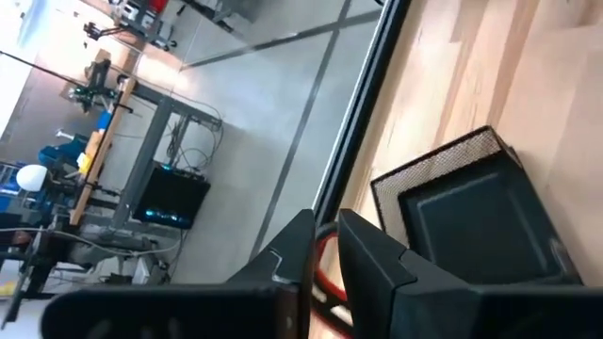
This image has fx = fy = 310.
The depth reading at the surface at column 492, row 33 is 0.3 metres.
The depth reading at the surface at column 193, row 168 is 2.8 metres.
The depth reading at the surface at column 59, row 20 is 3.8 metres.
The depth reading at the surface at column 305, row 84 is 2.0 metres.
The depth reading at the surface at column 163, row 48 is 4.7 metres.
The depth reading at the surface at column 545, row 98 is 0.2 metres.
